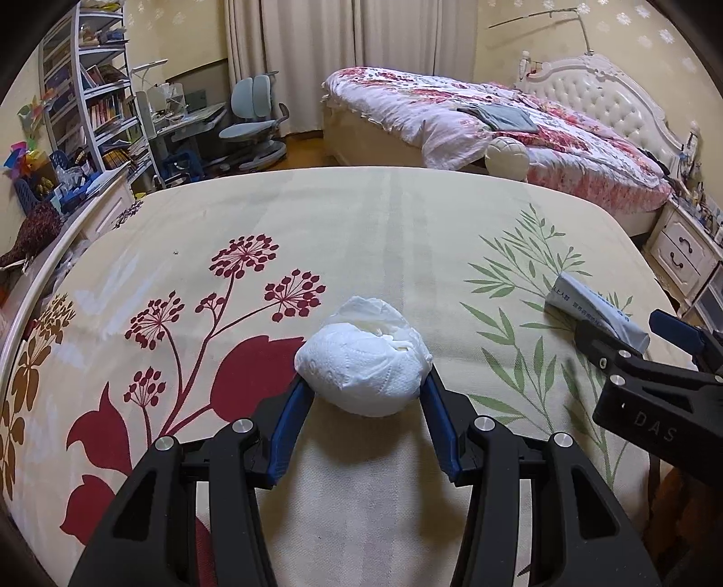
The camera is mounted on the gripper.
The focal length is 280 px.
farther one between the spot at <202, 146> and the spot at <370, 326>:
spot at <202, 146>
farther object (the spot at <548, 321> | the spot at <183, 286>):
spot at <183, 286>
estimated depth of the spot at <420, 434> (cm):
11
